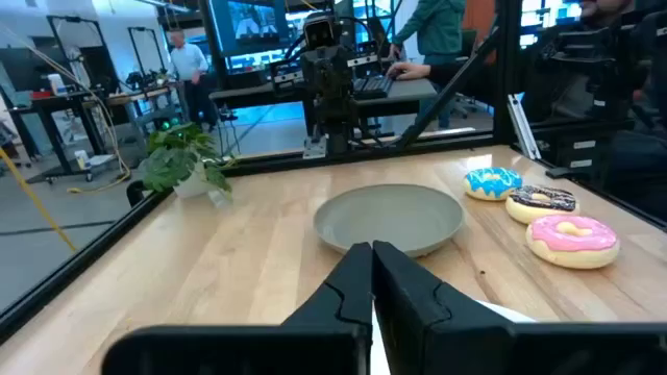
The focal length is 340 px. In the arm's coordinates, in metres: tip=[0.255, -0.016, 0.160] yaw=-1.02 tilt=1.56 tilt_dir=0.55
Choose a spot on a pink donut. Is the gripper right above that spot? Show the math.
Pink donut: pixel (572, 239)
Going straight down, the gripper lands: below the image
Gap right in the image: about 0.223 m
Gap up in the image: about 0.216 m
Image right, in the arm's axes = (cos(yaw), sin(yaw)) = (cos(-1.02), sin(-1.02)) = (0.523, -0.852)
Image up, in the arm's axes = (-sin(yaw), cos(yaw)) = (0.852, 0.523)
Move = gap right * image right + gap up * image up = 0.223 * (0.523, -0.852) + 0.216 * (0.852, 0.523) = (0.301, -0.077) m
New position = tip + move = (0.255, -0.016) + (0.301, -0.077) = (0.556, -0.093) m
Length of the move = sqrt(0.301^2 + (-0.077)^2) = 0.311 m
Lined up (within 0.02 m)? 0.311 >= 0.02, so no
